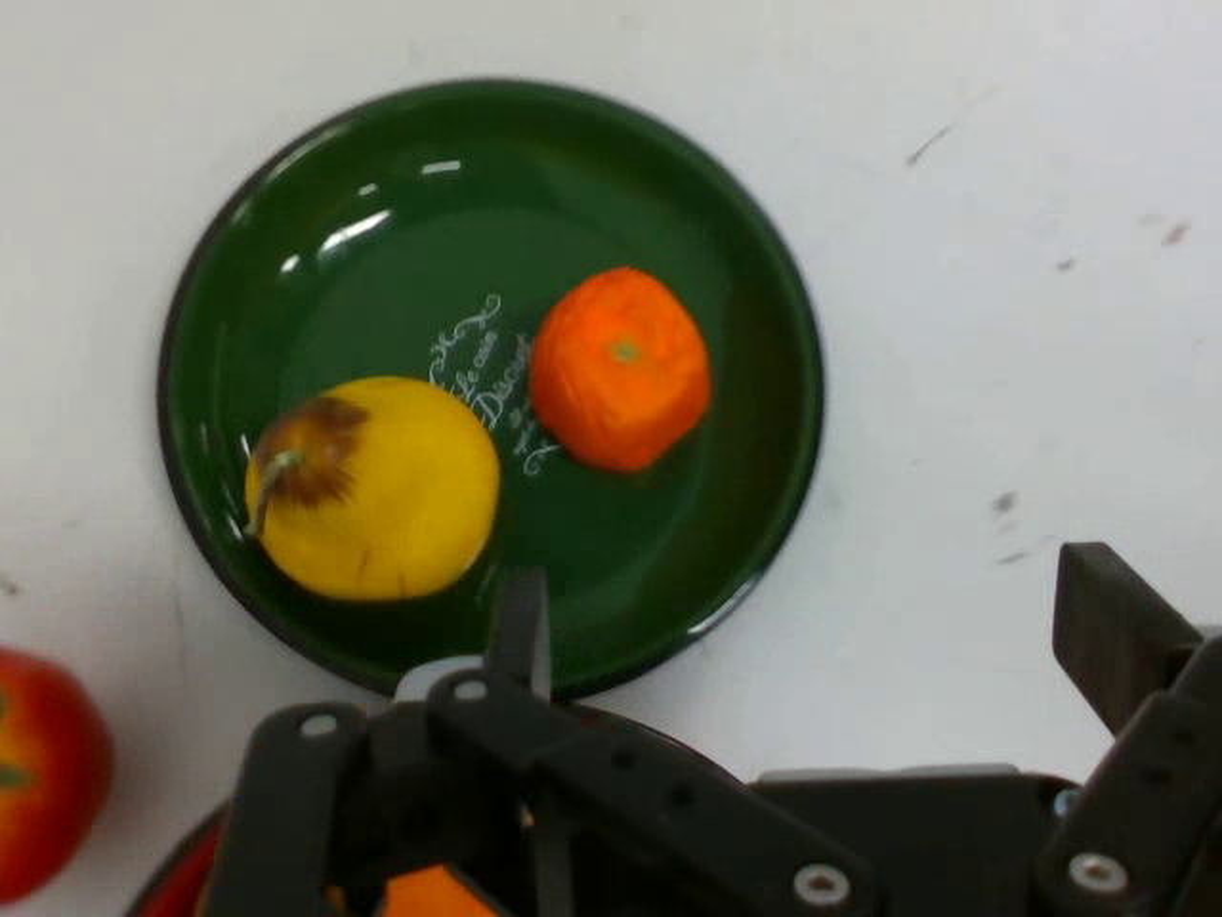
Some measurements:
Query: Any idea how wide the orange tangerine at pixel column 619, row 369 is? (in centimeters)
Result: 6.1
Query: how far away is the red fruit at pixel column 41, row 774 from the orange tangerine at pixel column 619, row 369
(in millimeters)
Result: 205
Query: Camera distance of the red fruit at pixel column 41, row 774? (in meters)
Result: 0.326
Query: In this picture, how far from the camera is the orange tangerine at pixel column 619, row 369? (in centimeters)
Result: 37.2
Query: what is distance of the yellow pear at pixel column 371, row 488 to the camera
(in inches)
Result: 13.0
